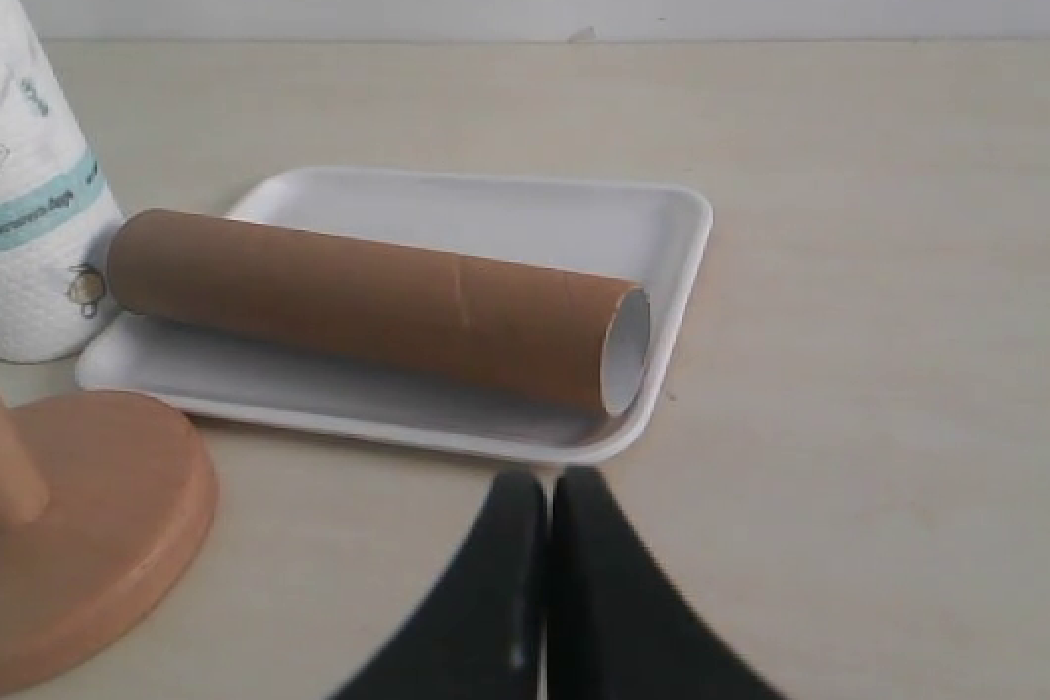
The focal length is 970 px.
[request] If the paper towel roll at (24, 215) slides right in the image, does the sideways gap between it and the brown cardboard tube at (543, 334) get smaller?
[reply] Yes.
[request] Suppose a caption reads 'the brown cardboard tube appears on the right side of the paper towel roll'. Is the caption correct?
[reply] Yes.
